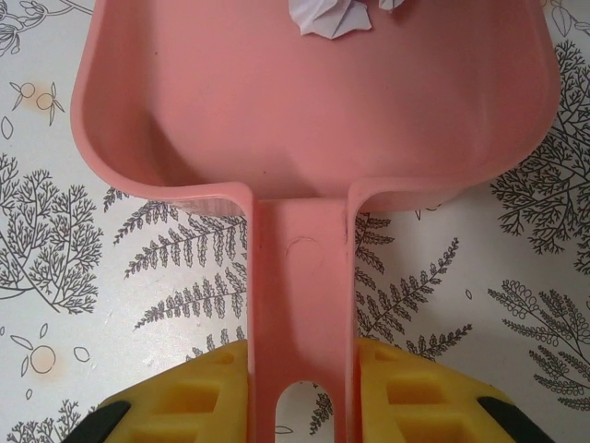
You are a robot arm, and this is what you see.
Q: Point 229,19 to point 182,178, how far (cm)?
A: My estimate is 6 centimeters.
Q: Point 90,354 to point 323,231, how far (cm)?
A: My estimate is 9 centimeters.
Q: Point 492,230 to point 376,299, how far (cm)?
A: My estimate is 5 centimeters.
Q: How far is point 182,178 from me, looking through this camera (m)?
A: Around 0.13 meters.
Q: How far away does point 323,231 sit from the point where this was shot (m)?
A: It's 0.09 meters away.
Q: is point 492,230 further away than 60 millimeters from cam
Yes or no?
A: yes
